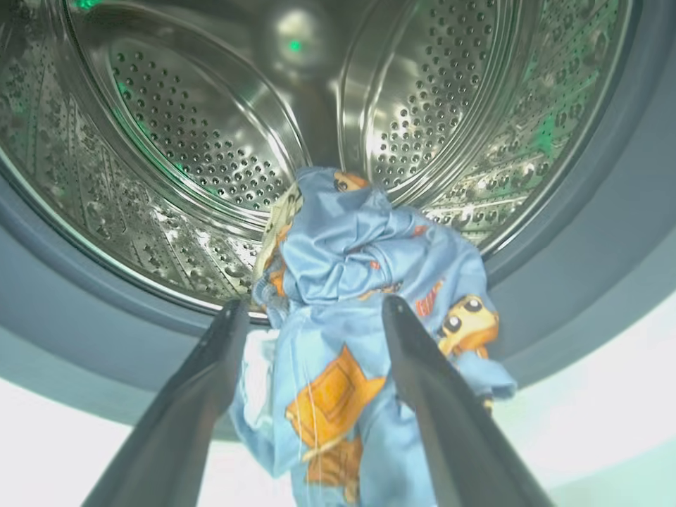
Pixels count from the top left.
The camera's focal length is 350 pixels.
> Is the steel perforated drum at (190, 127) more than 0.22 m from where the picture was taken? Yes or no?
yes
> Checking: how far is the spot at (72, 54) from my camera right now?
0.344 m
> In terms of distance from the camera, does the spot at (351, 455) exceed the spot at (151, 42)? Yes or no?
no
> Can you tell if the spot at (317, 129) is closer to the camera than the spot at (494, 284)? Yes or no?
no
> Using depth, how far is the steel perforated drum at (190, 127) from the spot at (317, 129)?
0.160 m
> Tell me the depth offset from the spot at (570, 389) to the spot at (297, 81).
0.199 m
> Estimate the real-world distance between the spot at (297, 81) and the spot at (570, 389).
0.366 m
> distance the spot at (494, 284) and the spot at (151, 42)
0.413 m
